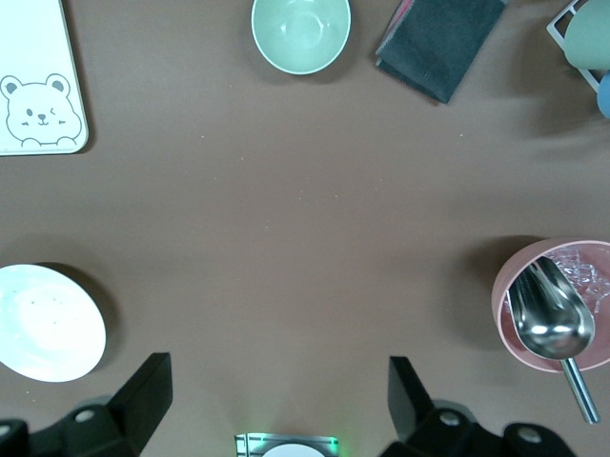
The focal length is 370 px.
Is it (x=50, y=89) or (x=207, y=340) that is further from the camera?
(x=207, y=340)

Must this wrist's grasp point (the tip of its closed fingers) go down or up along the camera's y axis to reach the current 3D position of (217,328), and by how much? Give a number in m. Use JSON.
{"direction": "down", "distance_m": 0.112}

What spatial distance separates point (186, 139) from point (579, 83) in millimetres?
554

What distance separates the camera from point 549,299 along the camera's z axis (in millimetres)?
523

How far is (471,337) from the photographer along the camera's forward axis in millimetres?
616

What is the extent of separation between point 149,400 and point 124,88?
524mm

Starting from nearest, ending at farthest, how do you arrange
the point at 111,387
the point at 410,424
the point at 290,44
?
the point at 410,424 → the point at 290,44 → the point at 111,387

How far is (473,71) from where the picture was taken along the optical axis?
497 mm

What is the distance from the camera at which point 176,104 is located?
0.532m

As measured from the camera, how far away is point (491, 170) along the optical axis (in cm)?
53.4

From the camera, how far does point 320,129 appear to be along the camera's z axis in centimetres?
53.1

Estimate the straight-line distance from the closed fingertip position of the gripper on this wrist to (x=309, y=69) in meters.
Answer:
0.413

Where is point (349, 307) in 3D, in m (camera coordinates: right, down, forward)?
(0.069, 0.130, 0.613)

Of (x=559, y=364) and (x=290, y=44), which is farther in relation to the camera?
(x=559, y=364)

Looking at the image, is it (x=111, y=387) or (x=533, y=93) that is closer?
(x=533, y=93)

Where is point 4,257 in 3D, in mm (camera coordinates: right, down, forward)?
(-516, 47, 622)

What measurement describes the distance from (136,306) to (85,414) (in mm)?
584

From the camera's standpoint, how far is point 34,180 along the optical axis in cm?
57.8

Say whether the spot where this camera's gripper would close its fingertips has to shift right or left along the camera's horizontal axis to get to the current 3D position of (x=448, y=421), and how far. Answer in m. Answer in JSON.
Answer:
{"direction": "right", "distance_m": 0.050}

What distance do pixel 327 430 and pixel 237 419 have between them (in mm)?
171

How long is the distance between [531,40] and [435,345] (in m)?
0.475

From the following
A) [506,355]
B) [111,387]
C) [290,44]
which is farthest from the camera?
[111,387]

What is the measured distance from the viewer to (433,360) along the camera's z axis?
634mm

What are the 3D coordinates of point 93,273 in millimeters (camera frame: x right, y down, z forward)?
(-362, 74, 621)

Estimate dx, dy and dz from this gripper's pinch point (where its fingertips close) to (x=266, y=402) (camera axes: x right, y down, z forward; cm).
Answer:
(-6.5, 26.0, 51.6)

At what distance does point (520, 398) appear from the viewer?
646mm

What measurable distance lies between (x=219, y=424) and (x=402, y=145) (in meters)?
0.606
